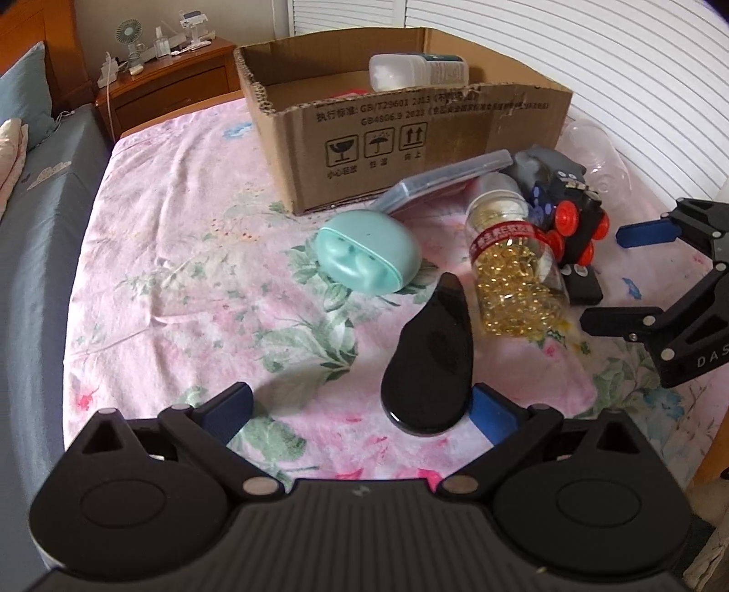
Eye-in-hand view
Operator: How far is the wooden nightstand seen at (168,85) located from the white bottle seen at (391,70)?
1) 89.9 centimetres
2) 132.2 centimetres
Robot: 1
Operator: Say the depth of the white bottle seen at (391,70).
1) 26.5 centimetres
2) 12.1 centimetres
Robot: 1
Operator: Hey, how wide's the mint green case?
1) 9.1 centimetres
2) 5.8 centimetres
3) 14.5 centimetres
Robot: 2
Operator: Between the wooden nightstand and the mint green case, what's closest to the camera?
1) the wooden nightstand
2) the mint green case
Robot: 2
